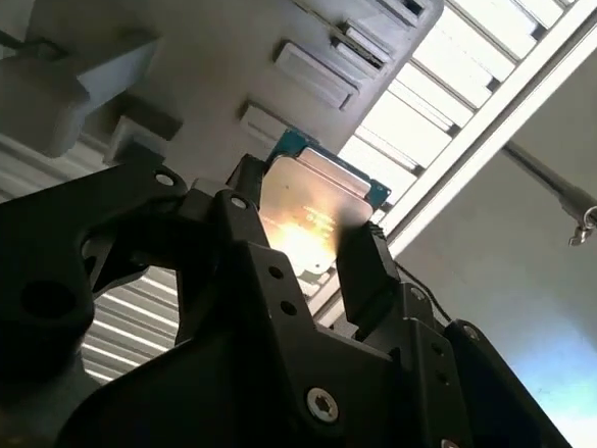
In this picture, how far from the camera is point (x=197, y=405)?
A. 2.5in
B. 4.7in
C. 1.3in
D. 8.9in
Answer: A.
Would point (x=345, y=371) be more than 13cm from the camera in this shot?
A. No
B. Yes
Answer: A.
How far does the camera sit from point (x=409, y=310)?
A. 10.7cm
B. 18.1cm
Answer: A.
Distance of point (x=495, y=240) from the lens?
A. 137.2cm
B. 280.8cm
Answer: A.
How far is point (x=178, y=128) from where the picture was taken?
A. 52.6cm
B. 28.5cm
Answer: B.
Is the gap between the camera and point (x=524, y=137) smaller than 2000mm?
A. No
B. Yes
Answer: B.
